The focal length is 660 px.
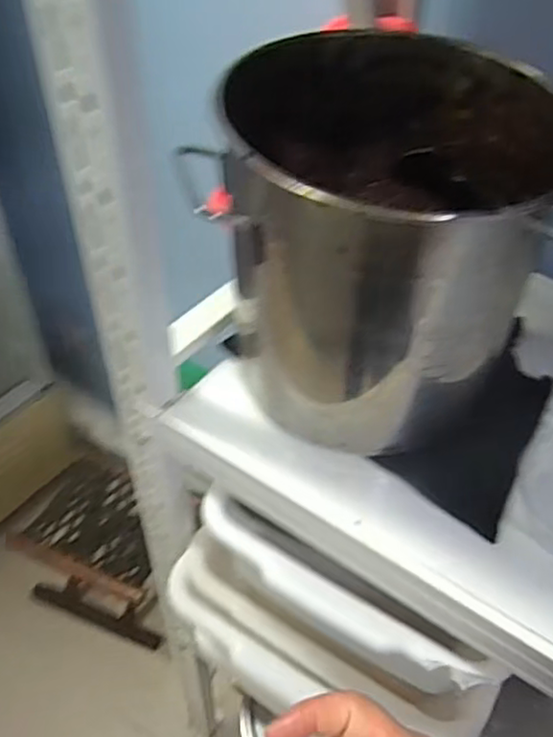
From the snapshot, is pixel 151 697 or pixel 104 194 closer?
pixel 104 194

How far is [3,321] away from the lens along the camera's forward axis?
131.7 centimetres

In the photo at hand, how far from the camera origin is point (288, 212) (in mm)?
426

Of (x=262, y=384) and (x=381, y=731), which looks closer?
(x=381, y=731)

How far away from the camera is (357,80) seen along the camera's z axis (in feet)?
1.77

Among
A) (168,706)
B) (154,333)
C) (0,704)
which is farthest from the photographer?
(0,704)

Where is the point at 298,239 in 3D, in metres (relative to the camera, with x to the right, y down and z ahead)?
(0.015, -0.086, 0.443)

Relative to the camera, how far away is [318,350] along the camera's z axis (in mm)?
521

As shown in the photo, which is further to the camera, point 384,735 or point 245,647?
point 245,647

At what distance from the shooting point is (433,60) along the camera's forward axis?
1.708 feet

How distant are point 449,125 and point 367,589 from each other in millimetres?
391

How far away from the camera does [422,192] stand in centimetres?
49.8

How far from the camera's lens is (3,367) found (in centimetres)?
137.4

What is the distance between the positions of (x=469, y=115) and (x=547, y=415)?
0.27 metres

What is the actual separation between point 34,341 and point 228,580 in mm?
898

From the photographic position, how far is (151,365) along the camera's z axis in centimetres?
54.2

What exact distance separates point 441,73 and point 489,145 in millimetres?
77

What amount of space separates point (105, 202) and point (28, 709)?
62.27 inches

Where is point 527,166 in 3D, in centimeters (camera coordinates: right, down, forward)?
(19.8, -15.9, 51.0)

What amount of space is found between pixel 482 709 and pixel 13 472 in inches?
47.73

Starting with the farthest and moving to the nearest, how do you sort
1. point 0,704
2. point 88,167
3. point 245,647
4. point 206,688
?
point 0,704, point 206,688, point 245,647, point 88,167

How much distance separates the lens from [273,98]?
54.9cm

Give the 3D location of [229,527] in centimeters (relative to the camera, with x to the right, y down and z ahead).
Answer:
(-4.1, 14.3, 59.4)
